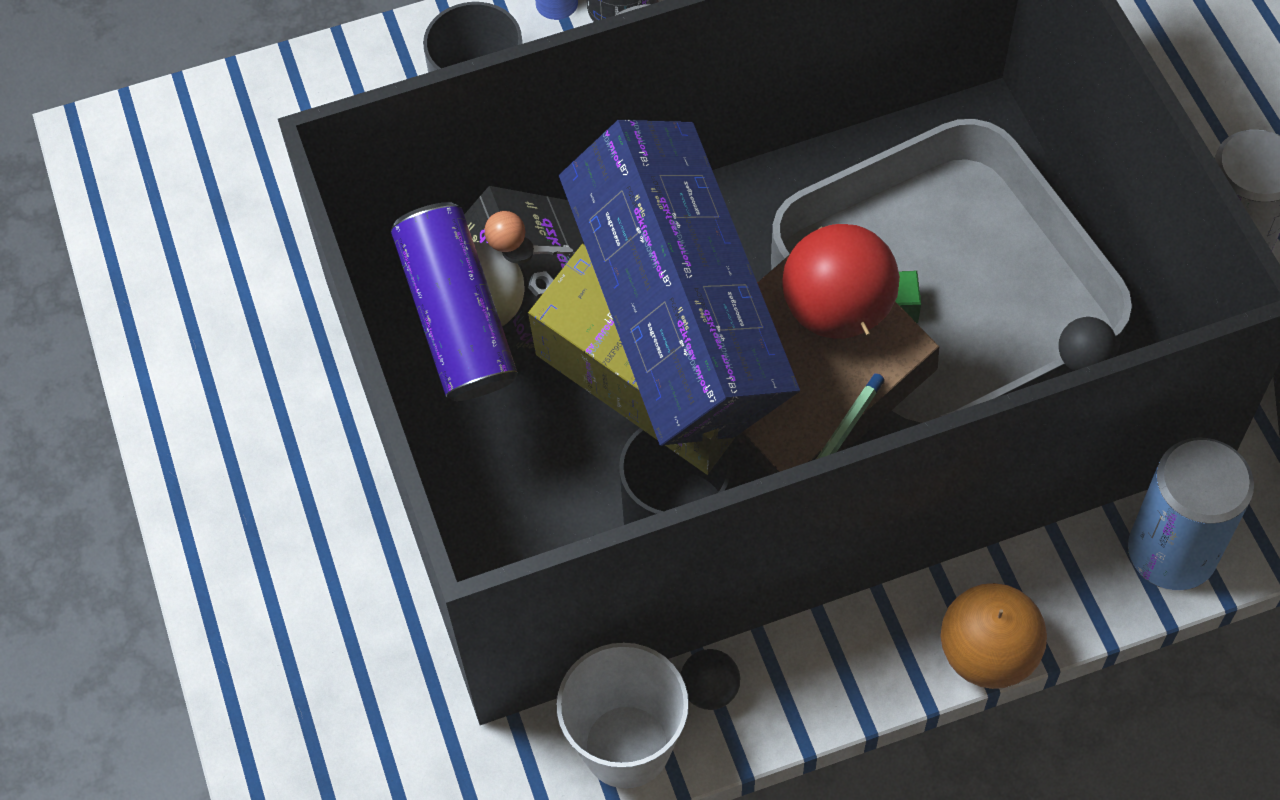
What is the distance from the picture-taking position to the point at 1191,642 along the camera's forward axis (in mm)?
2152

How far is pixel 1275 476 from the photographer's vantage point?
5.144ft

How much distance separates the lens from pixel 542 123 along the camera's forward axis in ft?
5.184

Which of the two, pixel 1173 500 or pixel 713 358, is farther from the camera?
pixel 1173 500

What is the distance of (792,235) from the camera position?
1678mm

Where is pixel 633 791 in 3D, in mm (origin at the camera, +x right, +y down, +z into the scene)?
(-5, 275, 1463)

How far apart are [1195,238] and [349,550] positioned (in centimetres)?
65.9

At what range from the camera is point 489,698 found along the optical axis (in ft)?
4.769

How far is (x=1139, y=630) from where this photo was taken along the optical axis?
1.511 m

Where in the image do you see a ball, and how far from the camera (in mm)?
(504,231), 1497 mm

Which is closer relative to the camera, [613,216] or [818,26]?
[613,216]

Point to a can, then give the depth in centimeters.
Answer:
(1190,513), 142.2 centimeters

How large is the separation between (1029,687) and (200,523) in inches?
24.72

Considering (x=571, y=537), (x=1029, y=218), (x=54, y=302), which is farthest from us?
(x=54, y=302)

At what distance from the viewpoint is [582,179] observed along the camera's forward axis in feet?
4.658

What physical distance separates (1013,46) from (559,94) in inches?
15.73

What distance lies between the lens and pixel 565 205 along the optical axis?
1.641m

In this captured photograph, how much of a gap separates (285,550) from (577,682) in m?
0.270

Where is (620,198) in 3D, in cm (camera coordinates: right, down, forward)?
(-1.3, -13.5, 139.2)
